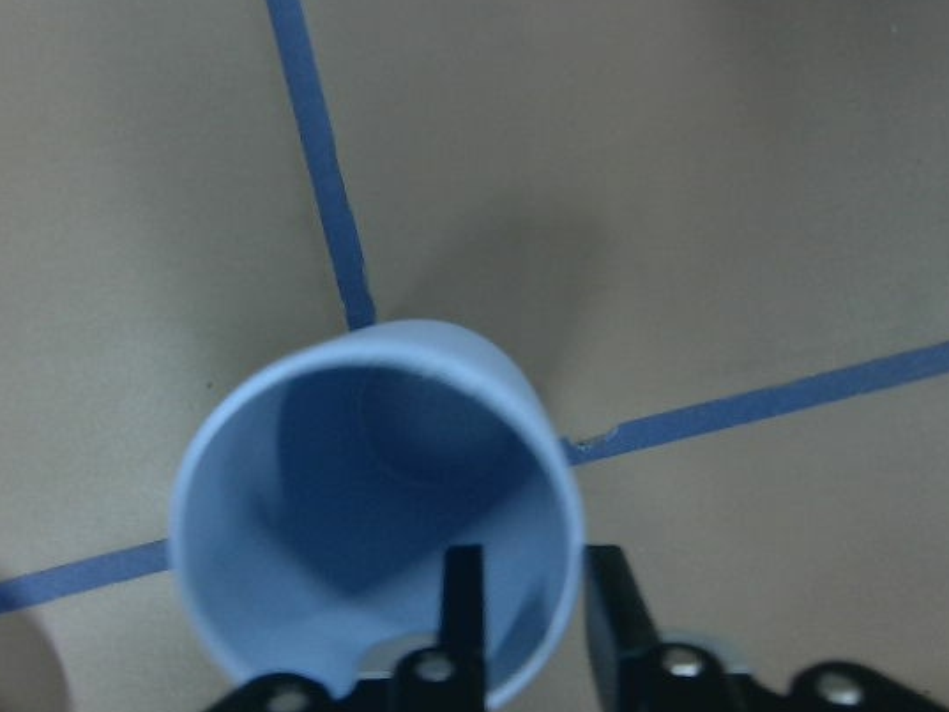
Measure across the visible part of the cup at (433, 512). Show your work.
True size ≈ 8.8 cm
Edges: (174, 492), (582, 524)
Apparent size = sqrt((582 - 174)^2 + (524 - 492)^2) = 409 px
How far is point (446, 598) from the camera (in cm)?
13.6
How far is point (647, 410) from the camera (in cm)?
26.2
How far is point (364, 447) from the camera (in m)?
0.25
